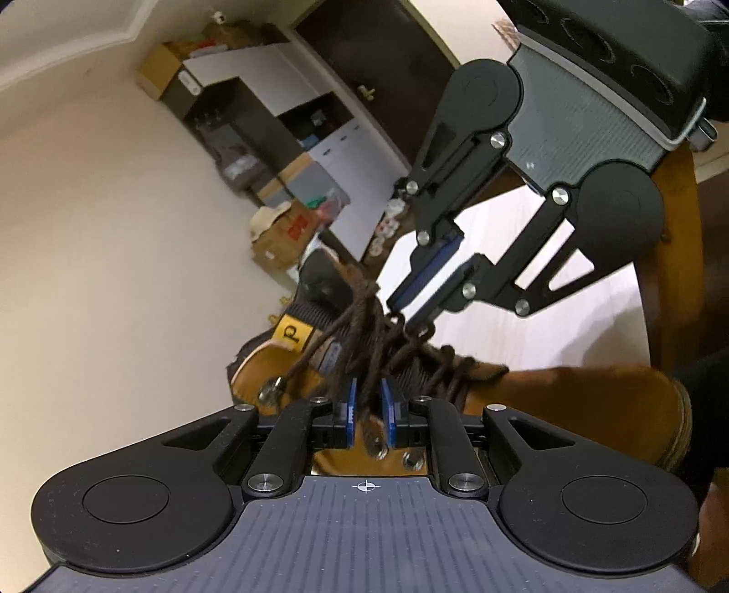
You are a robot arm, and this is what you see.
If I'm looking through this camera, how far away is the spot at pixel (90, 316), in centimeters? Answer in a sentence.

The spot at pixel (90, 316) appears at a camera distance of 127.5 cm.

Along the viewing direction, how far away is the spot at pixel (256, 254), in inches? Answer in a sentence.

Along the camera's viewing axis, the spot at pixel (256, 254) is 84.3 in out.

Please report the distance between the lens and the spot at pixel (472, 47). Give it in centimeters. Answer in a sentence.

The distance from the camera to the spot at pixel (472, 47) is 132.2 cm.

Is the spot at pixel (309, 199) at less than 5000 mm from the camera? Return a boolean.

true

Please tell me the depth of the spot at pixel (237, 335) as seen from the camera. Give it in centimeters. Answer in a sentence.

The distance between the lens and the spot at pixel (237, 335) is 194.6 cm.

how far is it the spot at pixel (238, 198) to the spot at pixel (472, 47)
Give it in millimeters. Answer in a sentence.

The spot at pixel (238, 198) and the spot at pixel (472, 47) are 1790 mm apart.

